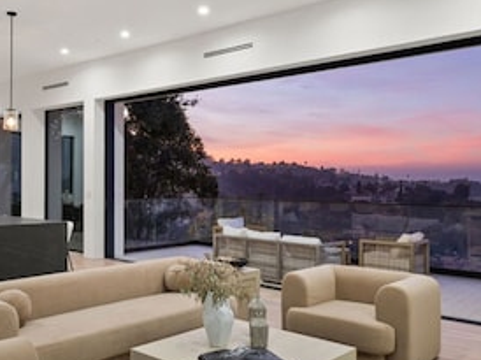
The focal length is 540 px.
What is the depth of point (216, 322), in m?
3.111
